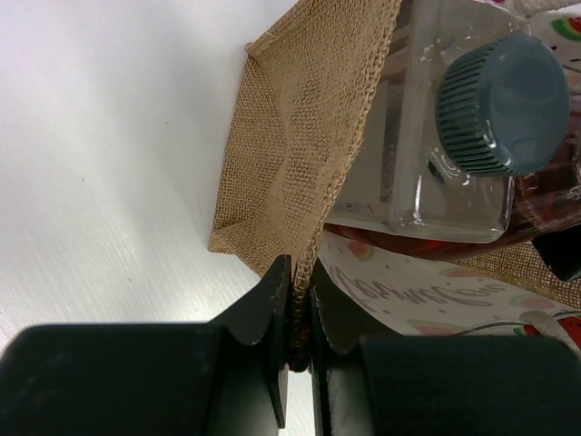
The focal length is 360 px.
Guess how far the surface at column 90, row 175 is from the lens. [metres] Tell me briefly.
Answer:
Approximately 0.205 meters.
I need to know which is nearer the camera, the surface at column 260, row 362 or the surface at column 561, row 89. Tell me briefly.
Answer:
The surface at column 260, row 362, by the look of it.
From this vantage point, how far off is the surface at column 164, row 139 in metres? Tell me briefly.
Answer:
About 0.218 meters.
